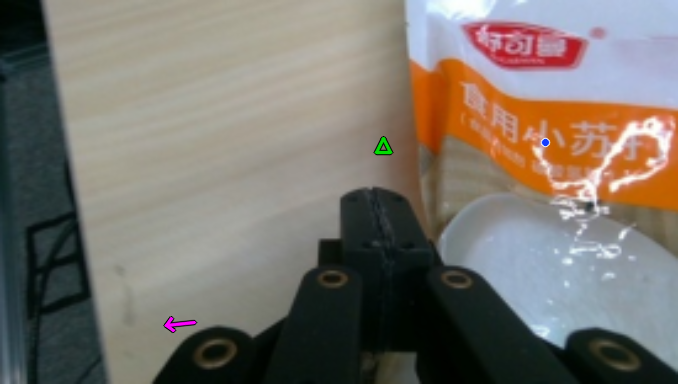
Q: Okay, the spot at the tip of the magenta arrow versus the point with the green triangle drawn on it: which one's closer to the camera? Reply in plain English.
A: From the camera's viewpoint, the closer of the spot at the tip of the magenta arrow and the point with the green triangle drawn on it is the spot at the tip of the magenta arrow.
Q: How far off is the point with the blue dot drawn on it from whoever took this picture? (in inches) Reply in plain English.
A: Measured from the camera, the point with the blue dot drawn on it is 6.0 in away.
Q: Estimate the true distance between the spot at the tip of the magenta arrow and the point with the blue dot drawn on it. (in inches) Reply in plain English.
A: The distance from the spot at the tip of the magenta arrow to the point with the blue dot drawn on it is 6.5 in.
